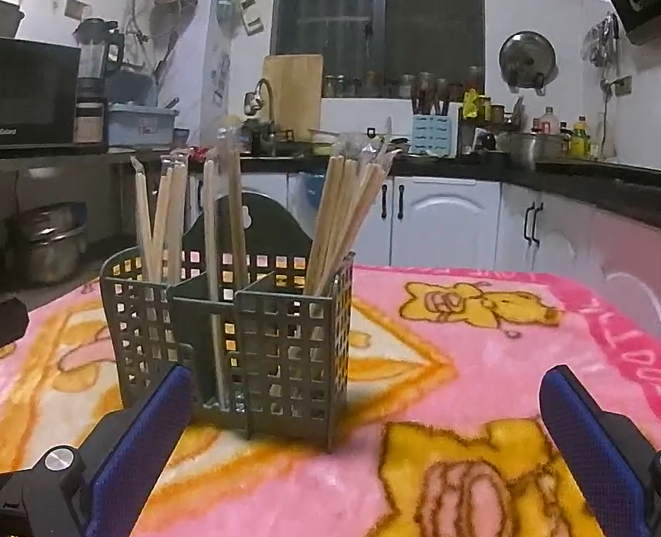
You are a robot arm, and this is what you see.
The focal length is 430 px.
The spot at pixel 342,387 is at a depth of 316 millimetres.
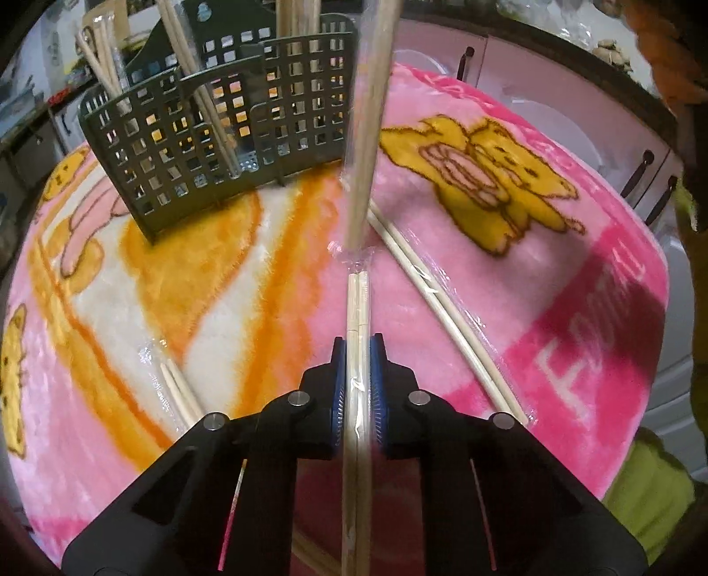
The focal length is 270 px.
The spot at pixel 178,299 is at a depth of 135 millimetres.
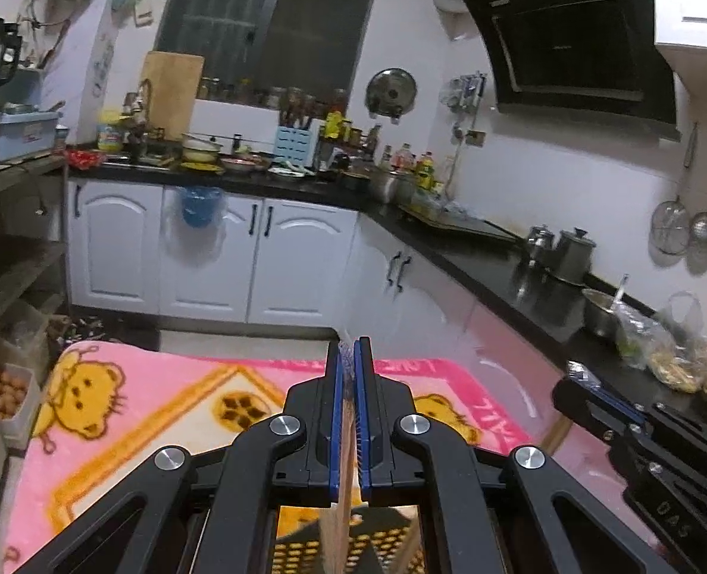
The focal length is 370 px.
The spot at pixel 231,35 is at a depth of 1635 millimetres.
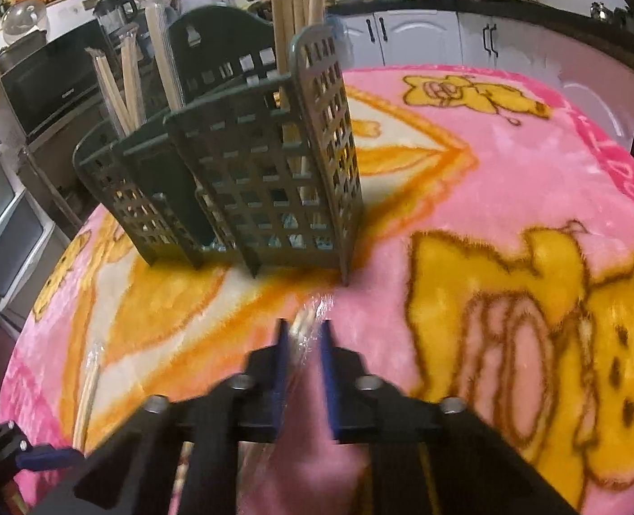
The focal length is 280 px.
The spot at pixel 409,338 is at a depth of 122 millimetres.
